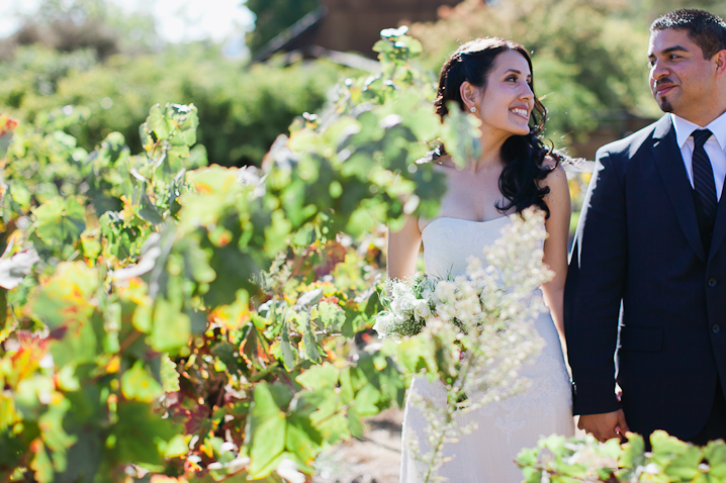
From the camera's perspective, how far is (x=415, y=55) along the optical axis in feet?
10.2

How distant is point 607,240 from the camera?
86.6 inches

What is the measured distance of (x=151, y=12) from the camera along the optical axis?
52557 mm

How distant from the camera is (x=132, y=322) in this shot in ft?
3.33

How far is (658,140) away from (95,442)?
6.35 feet

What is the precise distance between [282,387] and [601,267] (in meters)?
1.34

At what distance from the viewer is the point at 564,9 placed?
1527 cm

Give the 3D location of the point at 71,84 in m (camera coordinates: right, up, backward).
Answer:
(-5.72, 3.10, -13.90)

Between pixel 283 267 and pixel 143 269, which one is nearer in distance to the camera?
pixel 143 269

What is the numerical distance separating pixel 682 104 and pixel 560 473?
1490mm

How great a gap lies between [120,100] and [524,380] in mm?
12537

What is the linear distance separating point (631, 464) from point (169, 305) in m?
0.81

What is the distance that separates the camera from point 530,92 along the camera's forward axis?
2.52 metres

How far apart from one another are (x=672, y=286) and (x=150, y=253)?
1698 mm

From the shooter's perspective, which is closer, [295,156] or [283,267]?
[295,156]

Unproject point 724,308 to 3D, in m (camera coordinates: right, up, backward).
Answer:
(1.12, -0.21, -2.07)

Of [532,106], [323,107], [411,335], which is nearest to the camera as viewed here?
[411,335]

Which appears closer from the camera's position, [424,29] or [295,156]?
[295,156]

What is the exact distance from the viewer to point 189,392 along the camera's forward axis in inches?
94.4

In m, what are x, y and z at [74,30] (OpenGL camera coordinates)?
(-12.70, 9.32, -31.14)

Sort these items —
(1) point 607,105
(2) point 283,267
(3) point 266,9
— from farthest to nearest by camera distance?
(3) point 266,9 > (1) point 607,105 > (2) point 283,267

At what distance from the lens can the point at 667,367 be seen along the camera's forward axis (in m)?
2.13

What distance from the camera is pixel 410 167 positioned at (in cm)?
101
